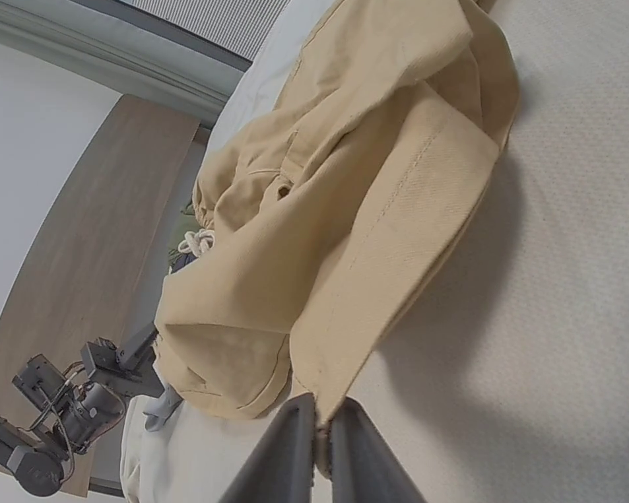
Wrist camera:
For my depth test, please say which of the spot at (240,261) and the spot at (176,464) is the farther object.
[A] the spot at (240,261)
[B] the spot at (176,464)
[B]
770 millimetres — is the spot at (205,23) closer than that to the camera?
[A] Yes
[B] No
[B]
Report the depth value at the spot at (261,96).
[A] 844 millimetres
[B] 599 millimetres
[B]
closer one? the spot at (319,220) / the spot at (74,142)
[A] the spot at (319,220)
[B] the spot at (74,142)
[A]
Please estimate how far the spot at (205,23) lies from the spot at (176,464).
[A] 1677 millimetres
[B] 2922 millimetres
[A]
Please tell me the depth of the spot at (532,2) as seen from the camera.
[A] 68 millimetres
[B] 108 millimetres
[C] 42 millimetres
[B]
